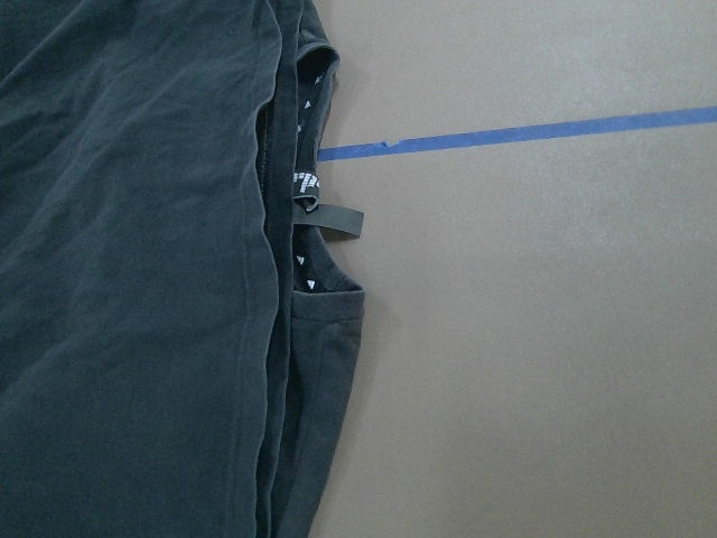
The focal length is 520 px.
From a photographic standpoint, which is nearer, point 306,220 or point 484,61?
point 306,220

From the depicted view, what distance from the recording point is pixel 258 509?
251 millimetres

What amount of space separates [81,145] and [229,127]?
123mm

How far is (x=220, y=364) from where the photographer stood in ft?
0.948

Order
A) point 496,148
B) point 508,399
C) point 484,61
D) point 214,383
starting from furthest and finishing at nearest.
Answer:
point 484,61 > point 496,148 > point 214,383 > point 508,399

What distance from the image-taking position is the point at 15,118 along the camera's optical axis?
0.415 meters

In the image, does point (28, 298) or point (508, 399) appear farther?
point (28, 298)

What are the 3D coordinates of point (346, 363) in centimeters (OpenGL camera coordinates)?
(-0.7, -5.1, -27.2)

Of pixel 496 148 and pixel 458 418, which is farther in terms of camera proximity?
pixel 496 148

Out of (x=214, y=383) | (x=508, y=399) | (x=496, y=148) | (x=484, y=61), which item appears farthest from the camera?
(x=484, y=61)

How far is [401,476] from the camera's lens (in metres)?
0.252

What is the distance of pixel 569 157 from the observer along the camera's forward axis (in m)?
0.296

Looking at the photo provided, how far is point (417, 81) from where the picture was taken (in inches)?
13.55

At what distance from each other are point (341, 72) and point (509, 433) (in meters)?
0.260

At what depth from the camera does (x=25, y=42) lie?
445 mm

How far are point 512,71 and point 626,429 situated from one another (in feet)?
0.724

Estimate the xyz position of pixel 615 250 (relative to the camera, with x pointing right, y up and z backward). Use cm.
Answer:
(13.3, 0.9, -26.9)

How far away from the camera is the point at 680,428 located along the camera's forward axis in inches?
9.09

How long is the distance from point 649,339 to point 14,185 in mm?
435

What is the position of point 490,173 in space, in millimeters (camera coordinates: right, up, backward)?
(76, 55, -304)

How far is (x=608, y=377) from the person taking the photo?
0.808 ft

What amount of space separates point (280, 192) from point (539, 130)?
16.0 cm

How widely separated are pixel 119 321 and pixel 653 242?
12.02 inches
